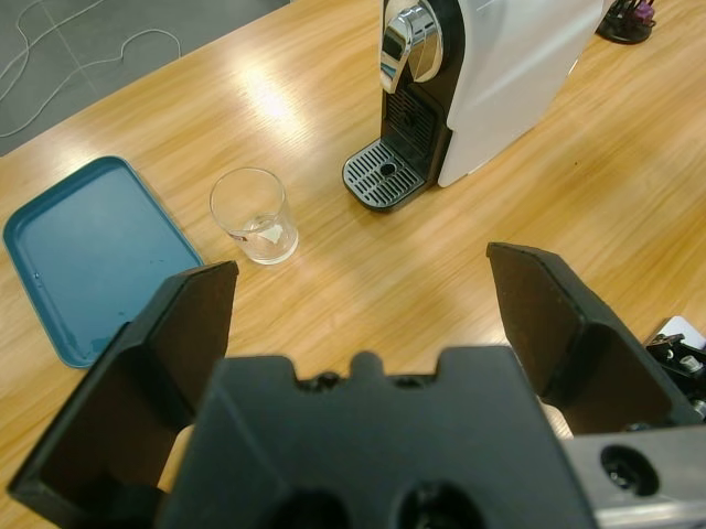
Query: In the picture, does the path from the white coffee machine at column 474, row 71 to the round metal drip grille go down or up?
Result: down
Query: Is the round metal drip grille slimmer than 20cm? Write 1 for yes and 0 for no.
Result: 1
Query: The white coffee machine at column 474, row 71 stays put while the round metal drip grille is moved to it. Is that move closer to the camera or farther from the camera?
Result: closer
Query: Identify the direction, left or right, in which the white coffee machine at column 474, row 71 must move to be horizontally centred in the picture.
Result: left
